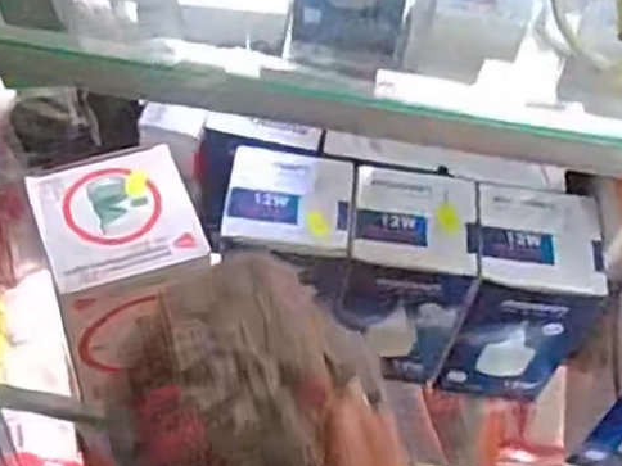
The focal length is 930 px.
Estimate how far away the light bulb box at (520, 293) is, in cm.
68.2
